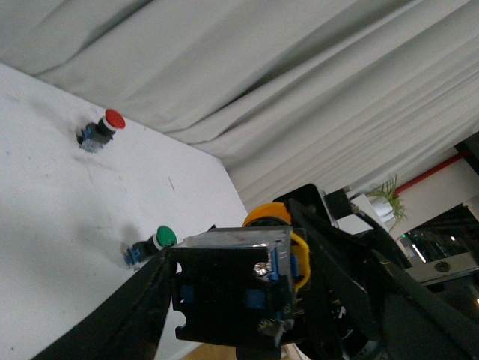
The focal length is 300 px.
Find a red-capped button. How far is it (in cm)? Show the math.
Location: (114, 116)
Opposite edges: (106, 110), (123, 127)
Span in pixels = √((123 − 106)² + (127 − 110)²) = 24 px
Actual span ≈ 3.7 cm
Distance from the camera = focal length × actual span / span in pixels = 300 × 3.7 / 24 = 46.2 cm
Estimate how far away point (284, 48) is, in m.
0.63
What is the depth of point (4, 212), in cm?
32.4
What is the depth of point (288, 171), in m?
1.19
